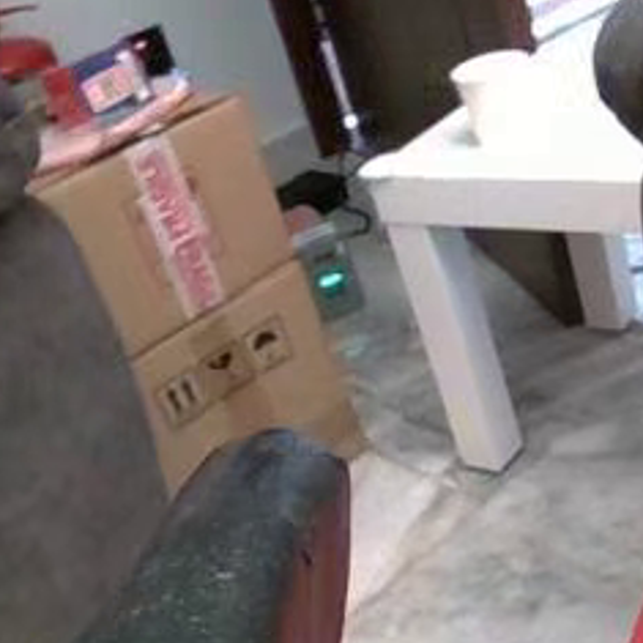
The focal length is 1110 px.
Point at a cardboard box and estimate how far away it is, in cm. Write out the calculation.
Pixel: (173, 220)
Edge pixels: (137, 144), (226, 298)
Size in pixels = sqrt((226 - 137)^2 + (298 - 144)^2) = 178 px
Real size: about 16.2 cm
Distance = focal length * real size / size in pixels = 1110 * 16.2 / 178 = 101.0 cm
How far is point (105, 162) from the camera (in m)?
0.962
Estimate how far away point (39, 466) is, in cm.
78.1
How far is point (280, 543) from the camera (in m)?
0.076
